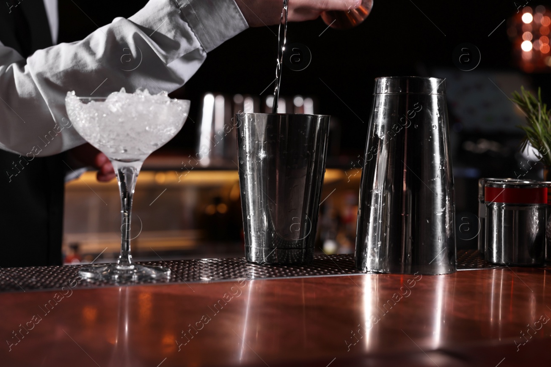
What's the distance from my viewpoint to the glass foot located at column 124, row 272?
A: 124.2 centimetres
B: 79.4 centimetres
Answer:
B
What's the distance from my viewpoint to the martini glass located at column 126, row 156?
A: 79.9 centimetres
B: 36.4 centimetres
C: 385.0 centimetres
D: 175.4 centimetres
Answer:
A
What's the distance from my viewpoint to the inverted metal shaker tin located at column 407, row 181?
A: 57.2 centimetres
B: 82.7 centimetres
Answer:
B
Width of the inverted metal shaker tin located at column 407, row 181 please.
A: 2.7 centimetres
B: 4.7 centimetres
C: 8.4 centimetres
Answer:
C
